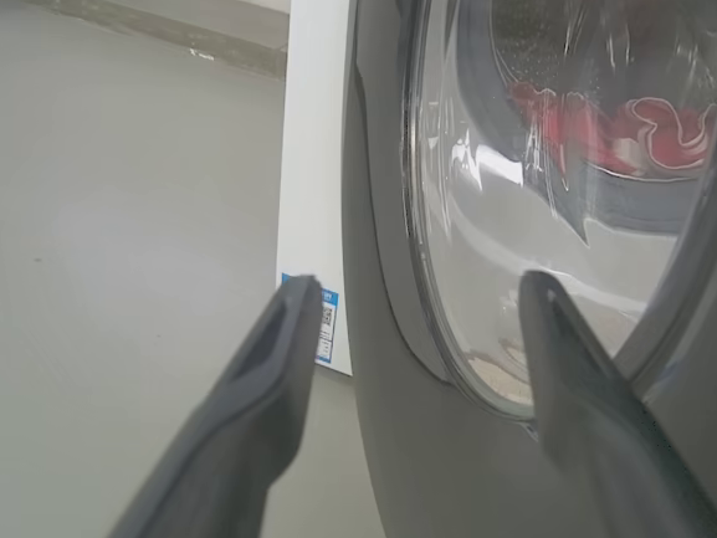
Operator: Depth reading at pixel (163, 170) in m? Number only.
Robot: 1.063
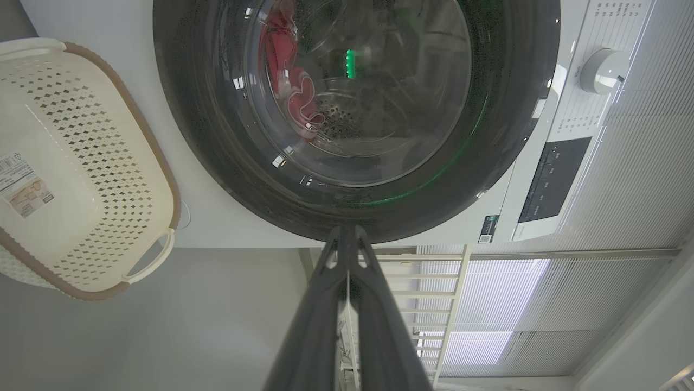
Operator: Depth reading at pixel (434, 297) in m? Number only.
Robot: 1.533
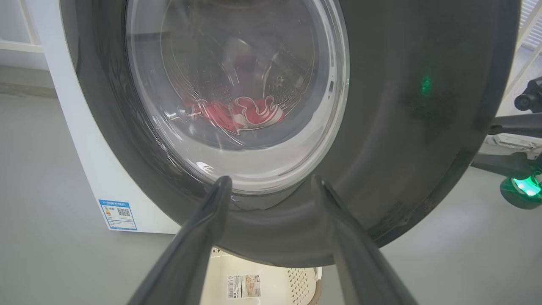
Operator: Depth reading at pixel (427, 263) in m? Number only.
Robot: 0.609
